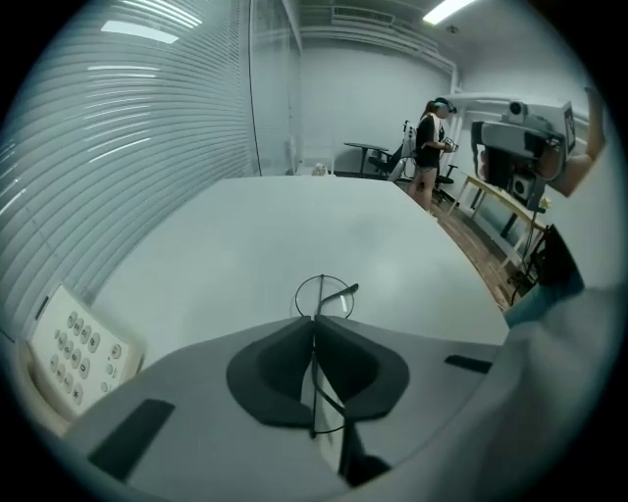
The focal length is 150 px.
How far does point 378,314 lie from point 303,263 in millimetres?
101

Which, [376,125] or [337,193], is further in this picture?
[376,125]

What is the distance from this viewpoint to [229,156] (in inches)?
19.96

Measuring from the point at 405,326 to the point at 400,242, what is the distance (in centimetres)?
13.4

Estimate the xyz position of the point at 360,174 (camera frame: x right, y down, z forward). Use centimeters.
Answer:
(91.9, -143.2, 263.1)

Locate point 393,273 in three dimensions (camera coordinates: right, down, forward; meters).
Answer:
(0.100, 0.032, 0.169)

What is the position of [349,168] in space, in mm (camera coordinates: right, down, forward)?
(787, -1717, 2920)

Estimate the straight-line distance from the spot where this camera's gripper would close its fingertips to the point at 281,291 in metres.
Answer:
0.058

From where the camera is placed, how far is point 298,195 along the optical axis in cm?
32.5

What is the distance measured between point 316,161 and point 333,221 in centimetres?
158.4

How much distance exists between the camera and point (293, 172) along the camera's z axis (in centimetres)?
156.6

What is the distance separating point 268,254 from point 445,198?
11.673 feet

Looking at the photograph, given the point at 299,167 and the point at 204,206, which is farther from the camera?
the point at 299,167

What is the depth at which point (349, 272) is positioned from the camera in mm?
171

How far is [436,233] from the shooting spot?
231mm

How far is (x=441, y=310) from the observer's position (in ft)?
0.421

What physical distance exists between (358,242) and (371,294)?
8.4 centimetres

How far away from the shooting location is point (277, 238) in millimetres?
212

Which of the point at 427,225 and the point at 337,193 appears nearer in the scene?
the point at 427,225

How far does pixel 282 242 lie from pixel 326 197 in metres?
0.172

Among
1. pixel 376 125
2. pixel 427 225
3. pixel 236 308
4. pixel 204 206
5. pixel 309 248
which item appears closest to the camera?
pixel 236 308

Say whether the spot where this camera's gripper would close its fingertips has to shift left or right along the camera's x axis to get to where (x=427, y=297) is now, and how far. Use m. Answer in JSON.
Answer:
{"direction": "right", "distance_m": 0.124}

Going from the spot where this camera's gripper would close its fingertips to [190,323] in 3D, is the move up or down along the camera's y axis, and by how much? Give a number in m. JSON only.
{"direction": "down", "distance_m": 0.024}

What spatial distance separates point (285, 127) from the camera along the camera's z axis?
1.247 metres

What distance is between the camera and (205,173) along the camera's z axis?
399 millimetres

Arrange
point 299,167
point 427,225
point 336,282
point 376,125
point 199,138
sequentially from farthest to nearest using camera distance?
point 376,125, point 299,167, point 199,138, point 427,225, point 336,282

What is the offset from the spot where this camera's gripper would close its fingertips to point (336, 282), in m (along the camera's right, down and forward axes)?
(0.017, -0.014, 0.049)
